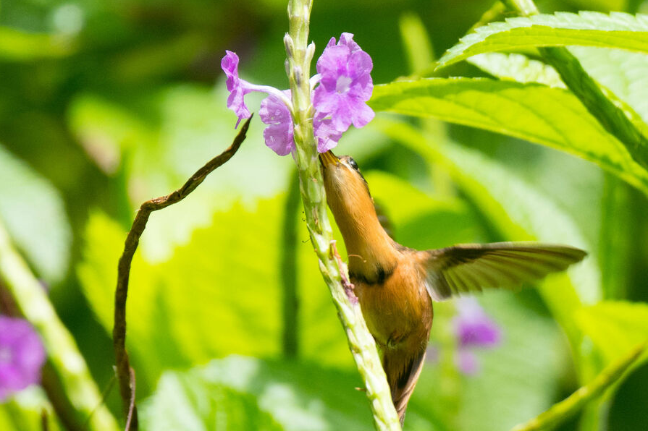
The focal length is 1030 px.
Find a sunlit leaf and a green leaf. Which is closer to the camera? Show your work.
Sunlit leaf: at (195, 289), depth ≈ 34.7 cm
Green leaf: at (268, 421), depth ≈ 27.3 cm
Depths: 27.3 < 34.7
Closer to the camera: green leaf
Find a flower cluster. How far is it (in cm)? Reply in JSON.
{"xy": [326, 97], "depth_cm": 21.1}
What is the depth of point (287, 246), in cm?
31.9
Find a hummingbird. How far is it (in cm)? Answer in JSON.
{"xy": [417, 275], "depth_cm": 27.6}
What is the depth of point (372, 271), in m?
0.252
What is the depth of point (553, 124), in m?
0.239
